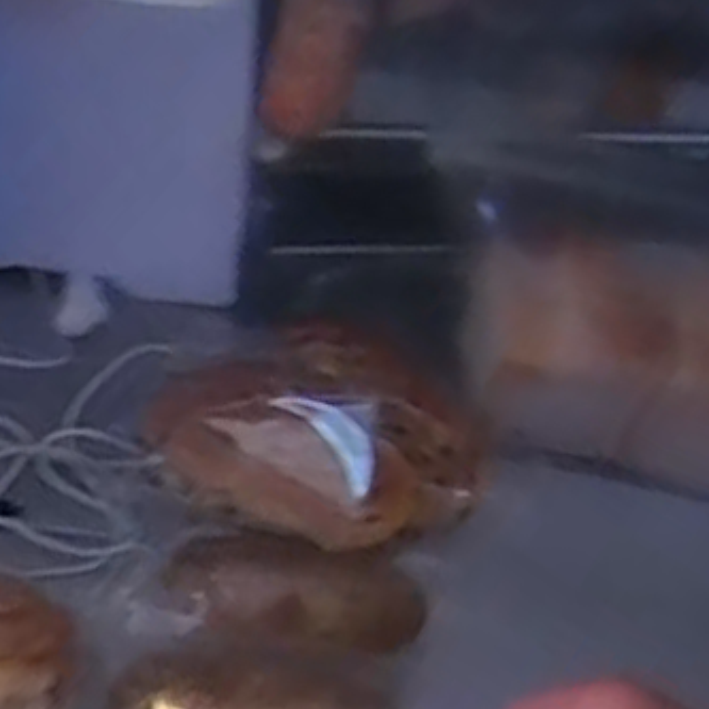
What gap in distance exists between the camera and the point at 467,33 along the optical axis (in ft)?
2.647

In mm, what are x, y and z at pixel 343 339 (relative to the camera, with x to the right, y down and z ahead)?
(-7, -10, 851)

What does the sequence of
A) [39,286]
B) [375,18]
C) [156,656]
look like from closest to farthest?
[156,656], [375,18], [39,286]

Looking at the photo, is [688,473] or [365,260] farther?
[365,260]

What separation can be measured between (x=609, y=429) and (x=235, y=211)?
0.285 metres

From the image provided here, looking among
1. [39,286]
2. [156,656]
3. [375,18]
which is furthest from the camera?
[39,286]

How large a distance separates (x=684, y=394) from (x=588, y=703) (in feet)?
0.953

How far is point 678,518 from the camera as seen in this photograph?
837mm

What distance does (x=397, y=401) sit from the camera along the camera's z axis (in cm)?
81.1

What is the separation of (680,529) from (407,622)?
20.7 cm

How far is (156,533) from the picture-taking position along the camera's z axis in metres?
0.779

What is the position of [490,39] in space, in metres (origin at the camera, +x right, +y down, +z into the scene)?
(0.086, -0.200, 0.808)

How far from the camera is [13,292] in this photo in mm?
881

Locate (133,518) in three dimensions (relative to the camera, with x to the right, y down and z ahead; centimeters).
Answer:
(-13.3, 9.8, 78.2)

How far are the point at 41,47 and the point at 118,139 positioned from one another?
0.078 m

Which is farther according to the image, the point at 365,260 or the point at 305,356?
the point at 365,260

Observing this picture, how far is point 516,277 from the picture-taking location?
0.775m

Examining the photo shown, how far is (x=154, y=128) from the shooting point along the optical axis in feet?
2.724

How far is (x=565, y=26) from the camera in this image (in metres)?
0.875

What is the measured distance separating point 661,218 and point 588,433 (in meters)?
0.145

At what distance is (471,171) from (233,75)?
0.162m

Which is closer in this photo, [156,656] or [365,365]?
[156,656]

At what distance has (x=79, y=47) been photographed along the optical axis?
79.2 centimetres
